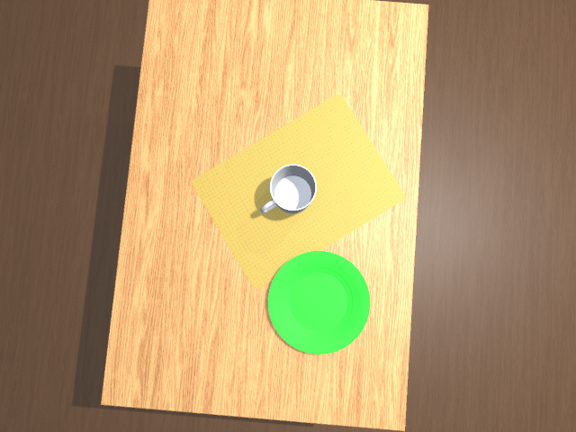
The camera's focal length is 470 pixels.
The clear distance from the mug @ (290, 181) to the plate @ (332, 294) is 4 inches.
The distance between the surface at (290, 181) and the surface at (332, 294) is 11 inches.
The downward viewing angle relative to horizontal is 84°.
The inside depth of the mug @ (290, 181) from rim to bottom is 4 inches.
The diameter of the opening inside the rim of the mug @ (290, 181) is 4 inches.
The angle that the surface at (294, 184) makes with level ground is 0°.
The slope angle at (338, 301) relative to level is 0°.
